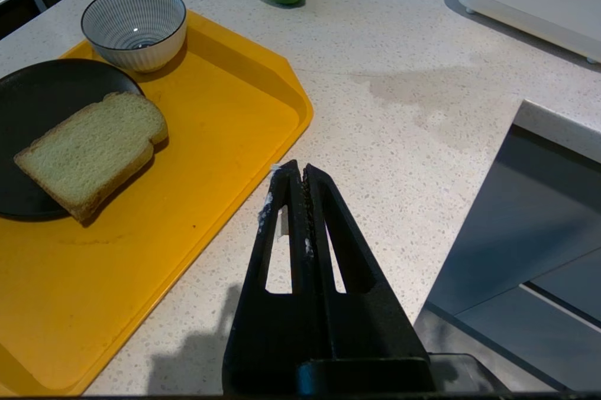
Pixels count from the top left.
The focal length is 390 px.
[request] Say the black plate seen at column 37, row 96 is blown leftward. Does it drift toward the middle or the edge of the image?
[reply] The edge
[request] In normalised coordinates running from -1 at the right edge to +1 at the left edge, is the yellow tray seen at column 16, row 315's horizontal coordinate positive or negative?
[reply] Positive
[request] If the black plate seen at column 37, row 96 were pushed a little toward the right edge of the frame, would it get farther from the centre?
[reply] No
